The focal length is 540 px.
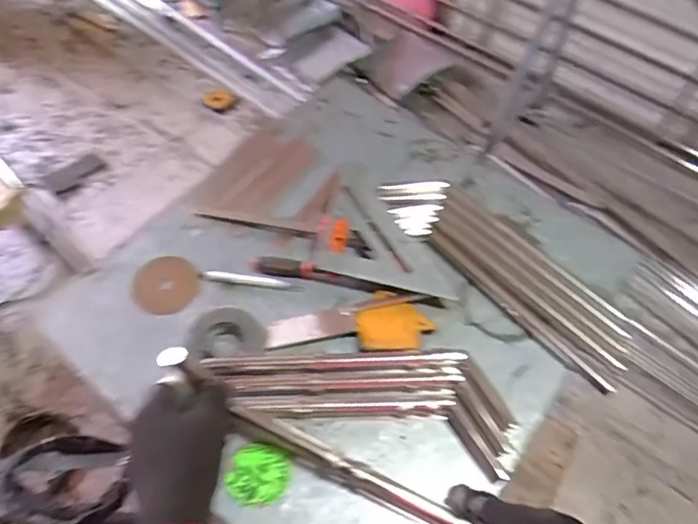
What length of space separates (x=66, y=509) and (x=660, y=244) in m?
2.07

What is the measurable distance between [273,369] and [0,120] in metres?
2.13

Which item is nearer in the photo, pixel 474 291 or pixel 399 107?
pixel 474 291

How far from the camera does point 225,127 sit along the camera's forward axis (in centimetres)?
209.8

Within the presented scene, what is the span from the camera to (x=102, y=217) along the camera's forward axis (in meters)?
1.87

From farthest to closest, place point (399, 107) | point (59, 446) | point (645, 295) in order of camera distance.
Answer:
point (399, 107), point (645, 295), point (59, 446)

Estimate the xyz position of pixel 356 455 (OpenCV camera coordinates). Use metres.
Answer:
(0.008, 0.215, 0.605)

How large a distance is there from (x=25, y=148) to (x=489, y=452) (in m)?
2.07

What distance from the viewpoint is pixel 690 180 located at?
2085mm

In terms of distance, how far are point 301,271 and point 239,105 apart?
1635 mm

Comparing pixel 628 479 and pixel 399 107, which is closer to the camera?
pixel 628 479

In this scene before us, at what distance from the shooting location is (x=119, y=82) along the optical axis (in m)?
2.28

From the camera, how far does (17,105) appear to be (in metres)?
2.21

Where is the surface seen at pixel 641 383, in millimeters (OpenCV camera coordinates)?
(880, 364, 1636)

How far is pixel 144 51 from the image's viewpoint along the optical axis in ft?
7.62

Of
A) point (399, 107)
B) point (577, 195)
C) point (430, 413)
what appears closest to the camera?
point (430, 413)

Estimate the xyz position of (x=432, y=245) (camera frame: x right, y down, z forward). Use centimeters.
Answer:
(11.4, -2.2, 74.3)

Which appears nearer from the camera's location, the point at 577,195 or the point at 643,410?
the point at 643,410

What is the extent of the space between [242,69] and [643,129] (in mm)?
1635

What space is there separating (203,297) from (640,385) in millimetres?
1456

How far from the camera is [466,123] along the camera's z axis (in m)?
2.21

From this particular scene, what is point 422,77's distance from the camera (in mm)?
2287

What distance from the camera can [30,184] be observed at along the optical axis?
1.94m
